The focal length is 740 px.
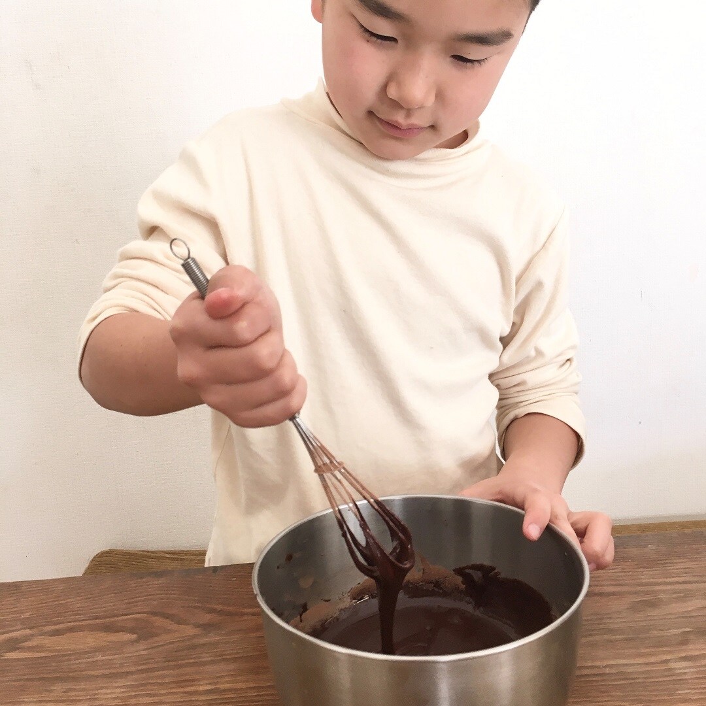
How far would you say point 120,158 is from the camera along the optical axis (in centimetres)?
116

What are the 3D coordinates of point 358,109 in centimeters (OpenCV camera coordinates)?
(1, -22, 68)

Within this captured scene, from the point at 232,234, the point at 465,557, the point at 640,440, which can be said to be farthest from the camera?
the point at 640,440

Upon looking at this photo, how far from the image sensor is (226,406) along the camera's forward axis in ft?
1.49

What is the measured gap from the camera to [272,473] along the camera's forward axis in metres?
0.81

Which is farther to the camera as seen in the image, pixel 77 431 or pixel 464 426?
pixel 77 431

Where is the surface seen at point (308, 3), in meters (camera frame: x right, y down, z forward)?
(-0.07, -0.53, 1.12)

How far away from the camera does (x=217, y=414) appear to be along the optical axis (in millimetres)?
830

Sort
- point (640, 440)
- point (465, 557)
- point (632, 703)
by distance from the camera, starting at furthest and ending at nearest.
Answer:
point (640, 440) → point (465, 557) → point (632, 703)

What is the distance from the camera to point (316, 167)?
2.63 ft

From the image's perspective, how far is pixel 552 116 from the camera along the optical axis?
1.23 meters

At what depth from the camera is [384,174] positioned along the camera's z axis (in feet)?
2.63

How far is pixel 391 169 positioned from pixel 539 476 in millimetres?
358

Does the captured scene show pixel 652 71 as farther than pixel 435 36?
Yes

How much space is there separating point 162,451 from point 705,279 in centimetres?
103

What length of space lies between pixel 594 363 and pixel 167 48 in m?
0.91

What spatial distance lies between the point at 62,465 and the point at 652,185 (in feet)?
3.78

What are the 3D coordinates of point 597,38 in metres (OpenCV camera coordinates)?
(0.40, -0.51, 1.20)

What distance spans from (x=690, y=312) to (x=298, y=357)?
2.91ft

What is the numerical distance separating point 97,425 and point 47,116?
1.69ft

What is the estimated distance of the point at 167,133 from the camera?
1.16m

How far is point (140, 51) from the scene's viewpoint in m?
1.12

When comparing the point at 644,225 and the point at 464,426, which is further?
the point at 644,225
